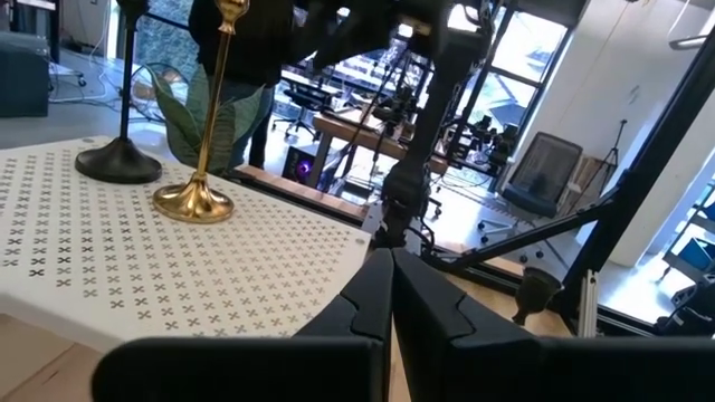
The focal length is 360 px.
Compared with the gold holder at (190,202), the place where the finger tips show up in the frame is lower.
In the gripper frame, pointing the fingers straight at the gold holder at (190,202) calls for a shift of 158 millimeters left and 50 millimeters down.
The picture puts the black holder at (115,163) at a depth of 322 millimeters.
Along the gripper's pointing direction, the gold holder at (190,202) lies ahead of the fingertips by 197 millimeters.
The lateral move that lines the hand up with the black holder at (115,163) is 230 millimeters left.
